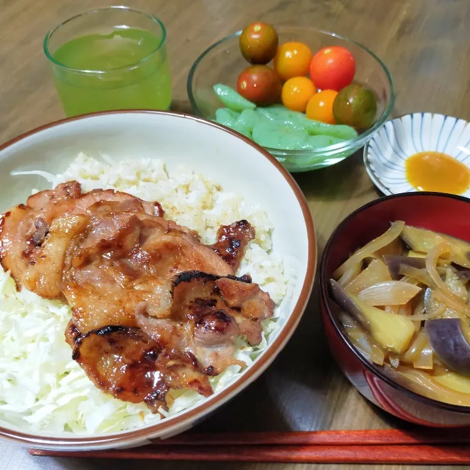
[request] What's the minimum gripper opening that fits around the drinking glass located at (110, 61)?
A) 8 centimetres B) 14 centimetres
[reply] A
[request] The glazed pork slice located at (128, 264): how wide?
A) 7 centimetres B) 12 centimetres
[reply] A
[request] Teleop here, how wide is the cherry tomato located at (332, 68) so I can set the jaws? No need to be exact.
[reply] 3 centimetres
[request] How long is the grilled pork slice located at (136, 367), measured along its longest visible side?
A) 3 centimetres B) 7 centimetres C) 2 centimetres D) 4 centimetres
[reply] B
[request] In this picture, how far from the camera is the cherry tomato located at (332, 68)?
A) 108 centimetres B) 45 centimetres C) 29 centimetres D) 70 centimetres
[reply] B
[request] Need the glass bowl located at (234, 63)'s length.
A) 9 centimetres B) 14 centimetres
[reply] B
